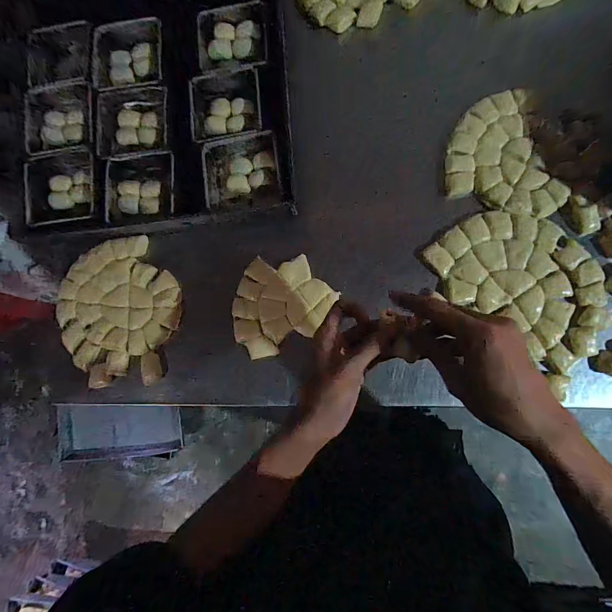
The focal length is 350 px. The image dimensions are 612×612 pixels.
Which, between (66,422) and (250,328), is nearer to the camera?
(250,328)

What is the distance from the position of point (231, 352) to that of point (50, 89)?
1.770 feet

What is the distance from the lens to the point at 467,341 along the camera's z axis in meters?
0.30

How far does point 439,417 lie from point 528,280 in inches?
9.12

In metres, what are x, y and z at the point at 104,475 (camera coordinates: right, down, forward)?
(-0.812, 0.681, 1.400)

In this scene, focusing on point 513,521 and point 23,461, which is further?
point 23,461

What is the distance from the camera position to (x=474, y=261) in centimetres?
50.7

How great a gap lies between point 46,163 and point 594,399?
3.012 ft

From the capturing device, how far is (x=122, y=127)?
56.1 cm

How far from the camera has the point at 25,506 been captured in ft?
4.61

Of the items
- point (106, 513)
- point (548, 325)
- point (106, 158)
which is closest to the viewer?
point (548, 325)

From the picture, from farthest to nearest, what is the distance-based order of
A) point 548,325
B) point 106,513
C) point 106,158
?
point 106,513 > point 106,158 > point 548,325

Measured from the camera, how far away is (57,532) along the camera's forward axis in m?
1.39

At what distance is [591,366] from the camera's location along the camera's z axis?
1.589 feet

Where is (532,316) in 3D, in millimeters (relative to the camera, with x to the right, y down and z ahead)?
(319, 14, 490)

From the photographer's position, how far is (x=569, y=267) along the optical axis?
0.49 meters

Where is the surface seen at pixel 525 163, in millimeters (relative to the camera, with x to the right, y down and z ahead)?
(319, -207, 505)

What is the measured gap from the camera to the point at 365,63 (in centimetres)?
56.3

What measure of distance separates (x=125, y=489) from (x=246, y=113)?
57.29 inches

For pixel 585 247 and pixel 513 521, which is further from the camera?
pixel 585 247

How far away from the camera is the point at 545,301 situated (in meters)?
0.49

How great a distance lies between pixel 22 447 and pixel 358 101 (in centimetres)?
177.8

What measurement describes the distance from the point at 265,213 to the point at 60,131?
1.239 ft
